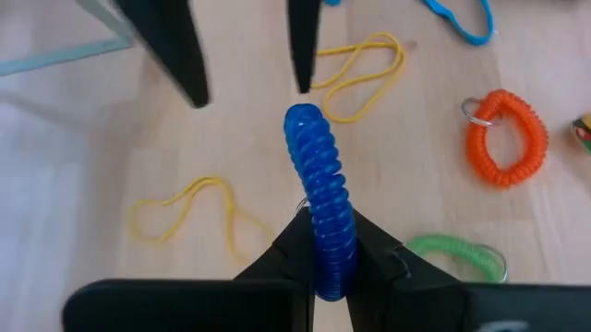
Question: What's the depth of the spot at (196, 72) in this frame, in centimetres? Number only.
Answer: 10.7

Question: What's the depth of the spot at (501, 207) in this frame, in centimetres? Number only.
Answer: 17.3

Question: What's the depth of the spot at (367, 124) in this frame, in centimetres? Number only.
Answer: 20.6

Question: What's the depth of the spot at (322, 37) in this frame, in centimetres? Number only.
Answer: 23.3

